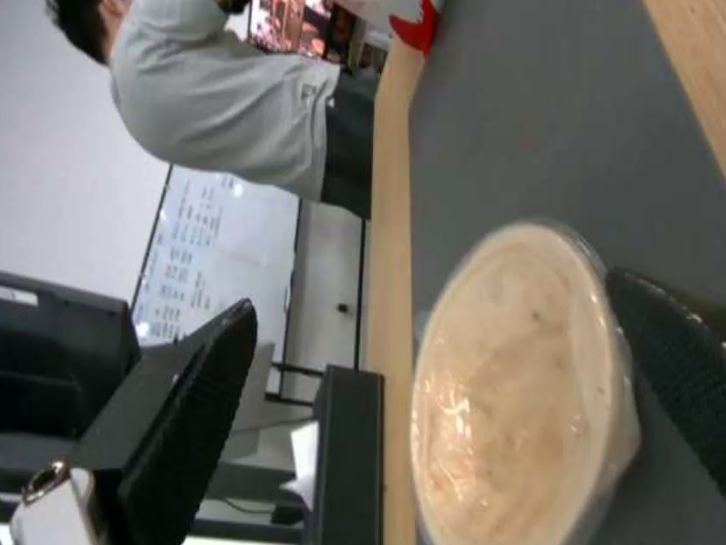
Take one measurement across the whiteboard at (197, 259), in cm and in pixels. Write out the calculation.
Actual size ≈ 107.8 cm
Opposite edges: (147, 254), (291, 271)
Size in the image = √((291 - 147)² + (271 - 254)²) = 145 px
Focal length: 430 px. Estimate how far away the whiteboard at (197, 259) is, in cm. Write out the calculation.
Depth = focal length · actual size / size in the image = 430 · 107.8 / 145 = 319.7 cm
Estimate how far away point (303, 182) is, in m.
1.50
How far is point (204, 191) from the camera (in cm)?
352.0
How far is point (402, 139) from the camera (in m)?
0.79
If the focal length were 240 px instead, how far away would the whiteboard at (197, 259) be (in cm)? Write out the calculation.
Depth = focal length · actual size / size in the image = 240 · 107.8 / 145 = 178.4 cm
